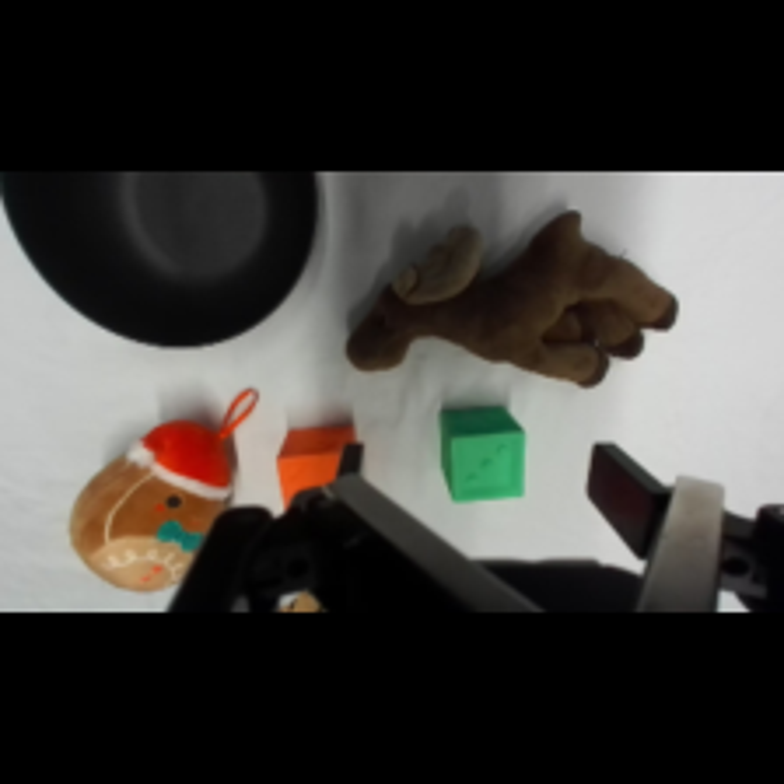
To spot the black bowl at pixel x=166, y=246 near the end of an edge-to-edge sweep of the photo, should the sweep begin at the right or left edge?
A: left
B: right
B
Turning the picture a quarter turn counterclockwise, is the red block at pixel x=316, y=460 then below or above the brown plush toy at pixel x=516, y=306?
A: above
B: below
B
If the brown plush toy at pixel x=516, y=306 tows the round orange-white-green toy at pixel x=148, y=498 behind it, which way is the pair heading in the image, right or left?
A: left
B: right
B
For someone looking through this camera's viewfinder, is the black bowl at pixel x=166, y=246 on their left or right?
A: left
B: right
A
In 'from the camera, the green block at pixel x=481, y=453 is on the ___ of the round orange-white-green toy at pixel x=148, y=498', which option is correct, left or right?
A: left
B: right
B
